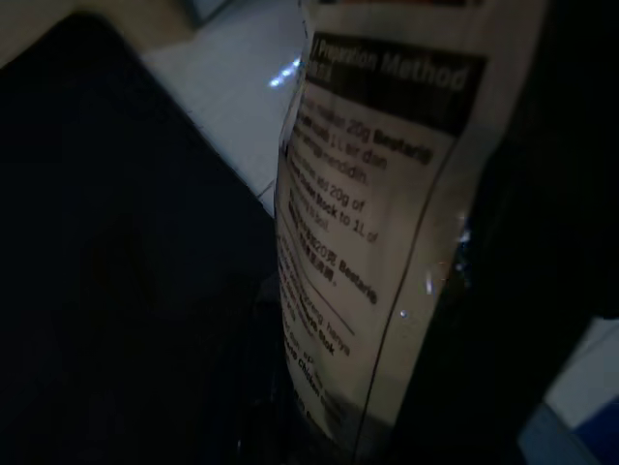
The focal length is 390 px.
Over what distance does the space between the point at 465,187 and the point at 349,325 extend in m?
0.03

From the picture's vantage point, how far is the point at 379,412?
0.186ft

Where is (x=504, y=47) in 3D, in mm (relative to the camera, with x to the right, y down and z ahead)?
(25, -24, 49)

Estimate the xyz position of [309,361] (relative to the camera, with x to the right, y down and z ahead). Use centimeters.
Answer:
(0.0, 2.1, 6.3)

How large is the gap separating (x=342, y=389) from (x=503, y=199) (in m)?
0.04

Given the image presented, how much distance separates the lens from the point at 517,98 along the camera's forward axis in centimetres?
4.9

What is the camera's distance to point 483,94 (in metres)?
0.05

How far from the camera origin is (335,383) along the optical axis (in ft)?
0.20

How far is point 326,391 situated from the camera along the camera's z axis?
2.42 inches

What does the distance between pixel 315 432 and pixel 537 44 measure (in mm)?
65

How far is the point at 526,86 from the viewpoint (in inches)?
1.91

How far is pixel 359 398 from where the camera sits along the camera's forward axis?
0.06 metres

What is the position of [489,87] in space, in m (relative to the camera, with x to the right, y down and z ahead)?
(0.024, -0.019, 0.050)

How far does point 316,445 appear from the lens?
0.212ft

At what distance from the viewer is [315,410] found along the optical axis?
6.4 centimetres

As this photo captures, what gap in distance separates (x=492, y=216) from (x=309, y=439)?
46mm
